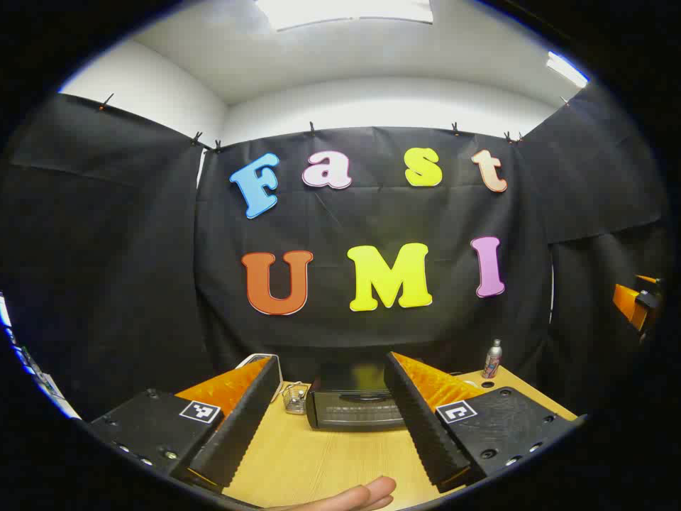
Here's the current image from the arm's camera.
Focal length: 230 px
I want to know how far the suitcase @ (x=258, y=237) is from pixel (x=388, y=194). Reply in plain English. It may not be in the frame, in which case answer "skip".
skip
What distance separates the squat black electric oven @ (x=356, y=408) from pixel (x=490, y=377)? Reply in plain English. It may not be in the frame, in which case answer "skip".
My estimate is 603 mm.
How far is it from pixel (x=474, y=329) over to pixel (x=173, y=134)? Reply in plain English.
I'd say 1756 mm.
